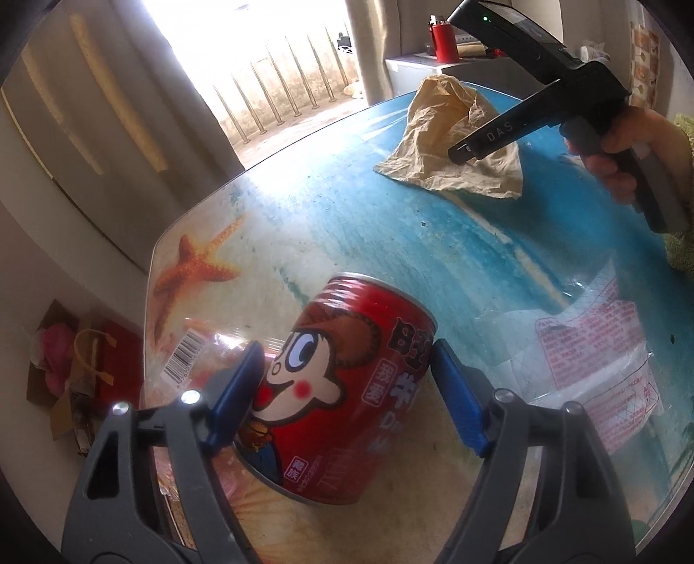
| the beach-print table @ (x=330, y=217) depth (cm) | 22.4 |
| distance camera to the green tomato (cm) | Green tomato not found. |
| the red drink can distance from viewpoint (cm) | 8.3 |
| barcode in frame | True. |
